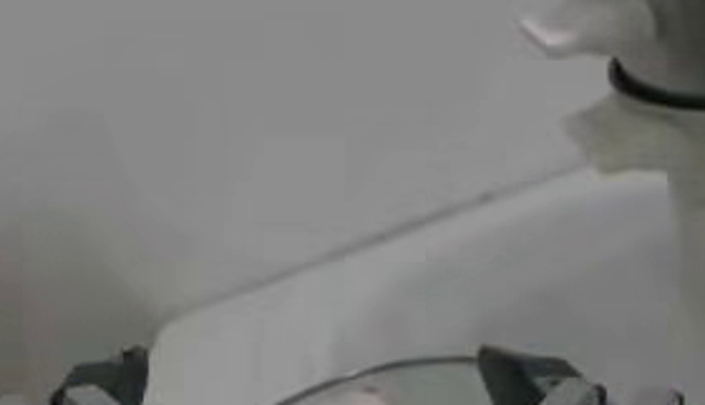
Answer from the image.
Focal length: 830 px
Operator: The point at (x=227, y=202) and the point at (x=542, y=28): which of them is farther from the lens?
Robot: the point at (x=227, y=202)
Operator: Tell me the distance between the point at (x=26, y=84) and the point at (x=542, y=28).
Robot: 48.5 cm
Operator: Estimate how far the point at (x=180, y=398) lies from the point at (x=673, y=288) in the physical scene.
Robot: 35.0 cm
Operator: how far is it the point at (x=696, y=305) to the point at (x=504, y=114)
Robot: 29.0 cm
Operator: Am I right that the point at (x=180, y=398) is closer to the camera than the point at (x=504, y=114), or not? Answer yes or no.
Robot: yes
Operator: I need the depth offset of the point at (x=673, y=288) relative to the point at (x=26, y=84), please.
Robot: -19.0 cm
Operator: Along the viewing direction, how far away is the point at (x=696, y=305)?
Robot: 49.0 cm
